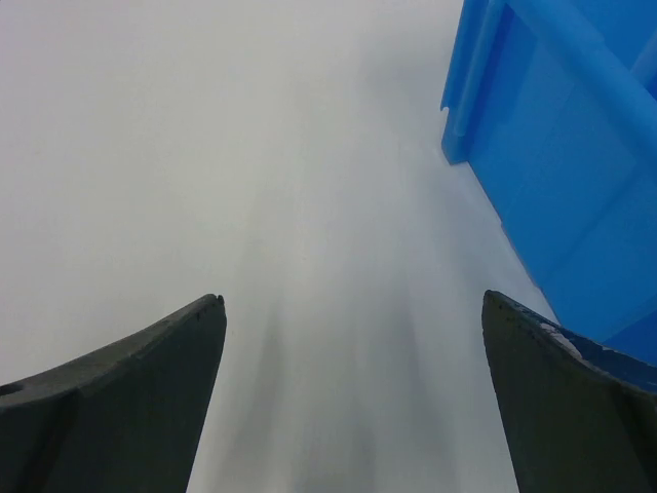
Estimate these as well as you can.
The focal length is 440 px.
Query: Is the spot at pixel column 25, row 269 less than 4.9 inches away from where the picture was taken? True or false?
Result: False
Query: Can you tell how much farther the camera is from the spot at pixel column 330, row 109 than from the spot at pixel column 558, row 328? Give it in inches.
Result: 6.7 inches
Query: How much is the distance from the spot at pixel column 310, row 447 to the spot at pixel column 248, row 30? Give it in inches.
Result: 10.9 inches
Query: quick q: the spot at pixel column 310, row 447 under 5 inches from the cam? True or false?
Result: False
